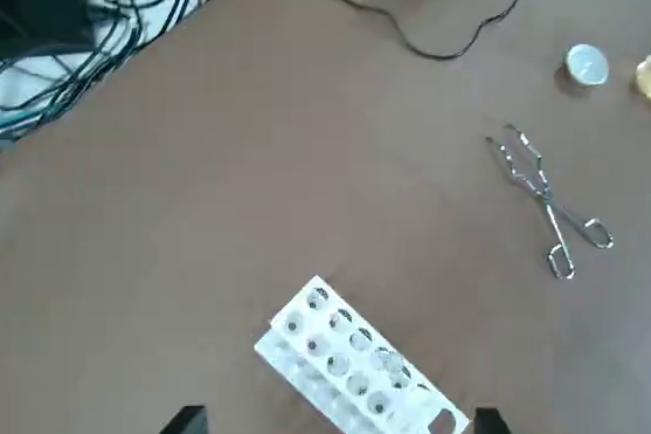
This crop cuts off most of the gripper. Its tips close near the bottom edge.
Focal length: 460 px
[request] if the hand moves 200 mm straight ahead, does it still fall short of the rack seen at [360, 384]
[reply] yes
